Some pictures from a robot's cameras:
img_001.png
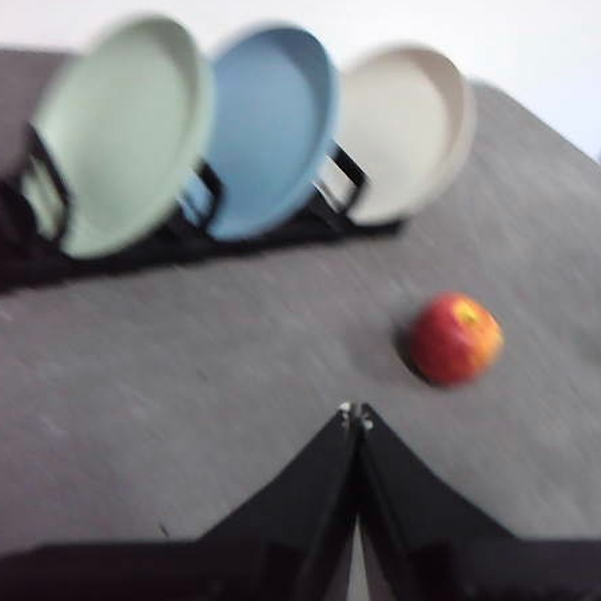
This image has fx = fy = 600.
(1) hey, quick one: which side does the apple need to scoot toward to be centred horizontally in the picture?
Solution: left
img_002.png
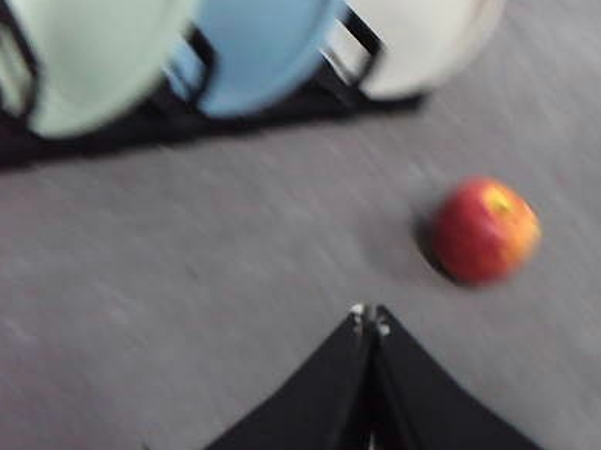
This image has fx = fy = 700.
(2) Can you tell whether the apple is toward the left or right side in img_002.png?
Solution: right
